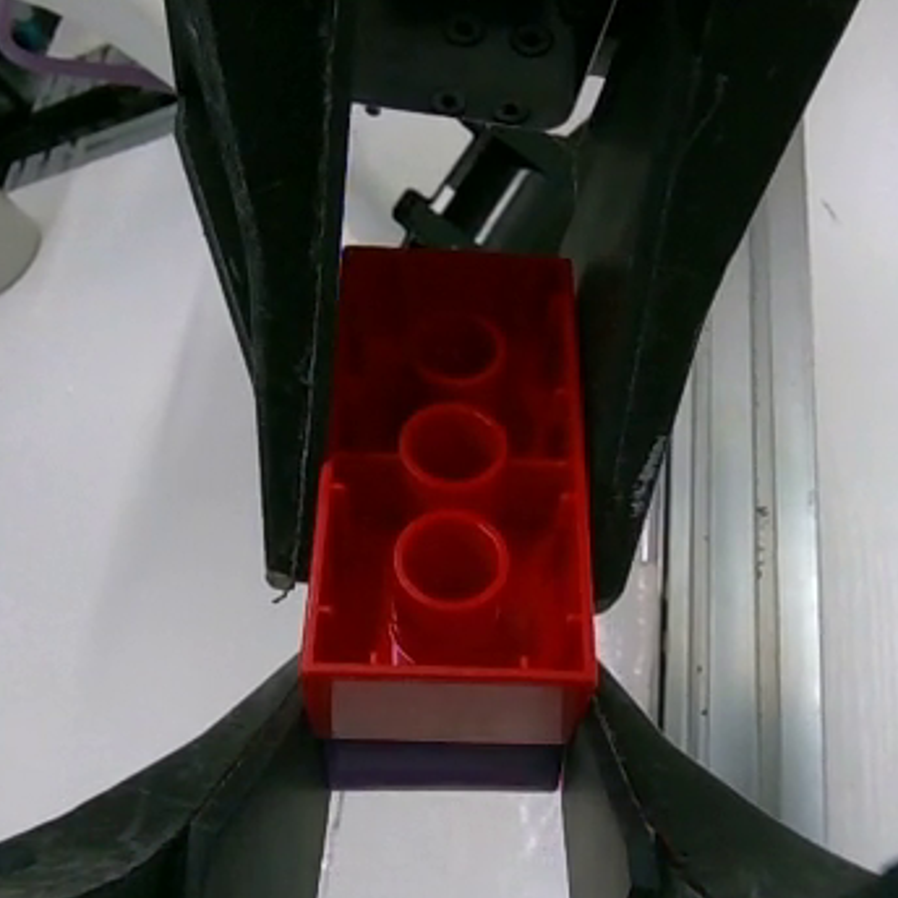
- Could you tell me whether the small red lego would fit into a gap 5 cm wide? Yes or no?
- yes
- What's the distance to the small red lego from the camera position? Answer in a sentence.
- The distance from the camera to the small red lego comes out to 12.5 cm.
